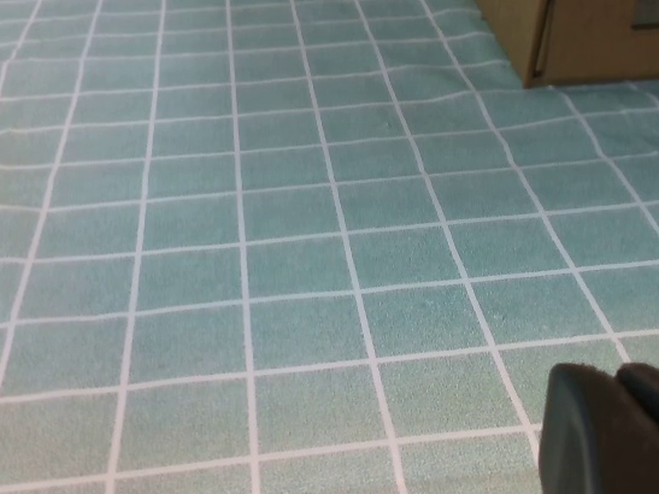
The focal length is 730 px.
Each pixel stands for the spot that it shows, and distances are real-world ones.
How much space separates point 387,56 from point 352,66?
0.089ft

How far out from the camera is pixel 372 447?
0.250m

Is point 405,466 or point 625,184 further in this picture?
point 625,184

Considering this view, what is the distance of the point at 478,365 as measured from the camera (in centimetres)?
27.8

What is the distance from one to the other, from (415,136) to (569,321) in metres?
0.150

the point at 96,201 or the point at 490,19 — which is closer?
the point at 96,201

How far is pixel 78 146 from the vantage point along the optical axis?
15.83 inches

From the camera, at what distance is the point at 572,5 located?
40.6cm

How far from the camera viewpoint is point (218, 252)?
1.088ft

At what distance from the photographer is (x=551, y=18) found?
1.350 feet

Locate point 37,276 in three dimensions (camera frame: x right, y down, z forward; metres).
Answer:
(-0.127, 0.013, 0.319)

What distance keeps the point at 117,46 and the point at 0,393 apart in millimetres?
297

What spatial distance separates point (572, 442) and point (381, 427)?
6.44 inches

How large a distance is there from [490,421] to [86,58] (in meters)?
0.364

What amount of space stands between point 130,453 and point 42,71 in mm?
309

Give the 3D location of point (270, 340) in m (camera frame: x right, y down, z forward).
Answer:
(-0.023, 0.037, 0.289)

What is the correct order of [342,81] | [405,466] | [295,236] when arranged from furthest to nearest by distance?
[342,81]
[295,236]
[405,466]

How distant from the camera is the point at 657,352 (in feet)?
0.928

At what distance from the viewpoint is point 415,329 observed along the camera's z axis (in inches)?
11.53

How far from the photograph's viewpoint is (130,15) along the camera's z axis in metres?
0.537

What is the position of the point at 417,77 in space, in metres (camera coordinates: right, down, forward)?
(0.054, -0.105, 0.456)

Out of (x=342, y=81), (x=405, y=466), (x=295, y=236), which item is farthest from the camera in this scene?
(x=342, y=81)

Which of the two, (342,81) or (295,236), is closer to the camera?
(295,236)
